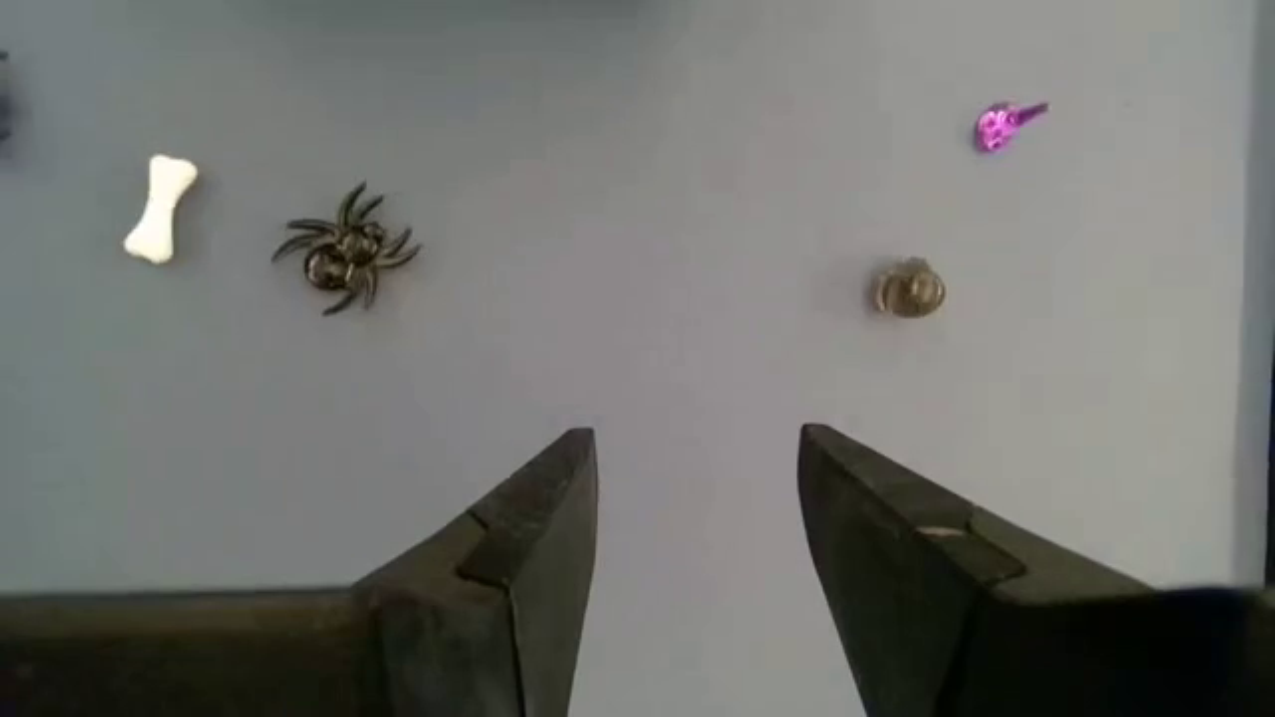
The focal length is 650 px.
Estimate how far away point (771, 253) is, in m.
0.21
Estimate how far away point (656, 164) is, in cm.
19.8
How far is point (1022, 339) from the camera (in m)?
0.25
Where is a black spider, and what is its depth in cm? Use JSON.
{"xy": [351, 251], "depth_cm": 16.7}
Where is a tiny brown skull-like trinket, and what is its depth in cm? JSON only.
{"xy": [909, 291], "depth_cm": 21.3}
